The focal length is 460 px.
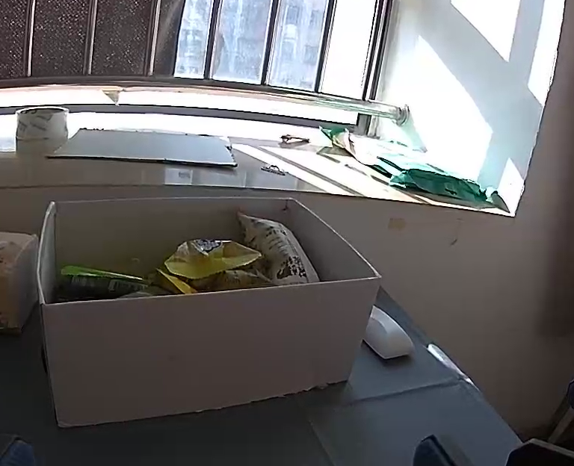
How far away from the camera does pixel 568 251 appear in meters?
0.891

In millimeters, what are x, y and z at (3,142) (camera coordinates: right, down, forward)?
(-470, -172, 665)

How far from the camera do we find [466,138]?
91.2 centimetres

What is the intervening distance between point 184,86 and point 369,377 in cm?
71.8

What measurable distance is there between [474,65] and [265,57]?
44.7 centimetres

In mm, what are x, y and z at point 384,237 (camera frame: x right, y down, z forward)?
(149, 4, 695)

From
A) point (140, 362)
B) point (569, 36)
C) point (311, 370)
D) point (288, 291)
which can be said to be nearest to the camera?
point (140, 362)

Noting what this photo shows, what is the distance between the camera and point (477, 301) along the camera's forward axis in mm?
841

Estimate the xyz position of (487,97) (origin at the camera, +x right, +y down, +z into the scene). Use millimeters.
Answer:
(409, -285, 845)

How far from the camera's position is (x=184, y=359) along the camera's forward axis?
0.334 metres

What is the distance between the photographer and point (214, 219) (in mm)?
527

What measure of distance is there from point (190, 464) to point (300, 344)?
139 mm

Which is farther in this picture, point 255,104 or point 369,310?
point 255,104

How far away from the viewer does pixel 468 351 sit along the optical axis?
902 millimetres

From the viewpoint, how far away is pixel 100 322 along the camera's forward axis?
11.29 inches

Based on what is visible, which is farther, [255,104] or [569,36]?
[255,104]

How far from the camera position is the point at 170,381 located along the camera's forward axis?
337 millimetres

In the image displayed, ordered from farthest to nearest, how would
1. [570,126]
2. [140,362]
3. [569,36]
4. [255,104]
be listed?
1. [255,104]
2. [570,126]
3. [569,36]
4. [140,362]

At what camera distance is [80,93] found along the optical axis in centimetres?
86.9

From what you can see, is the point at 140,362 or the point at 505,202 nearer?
the point at 140,362

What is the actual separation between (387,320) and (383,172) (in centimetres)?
37.6

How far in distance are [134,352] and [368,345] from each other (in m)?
0.293

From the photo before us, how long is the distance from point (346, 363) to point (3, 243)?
371mm
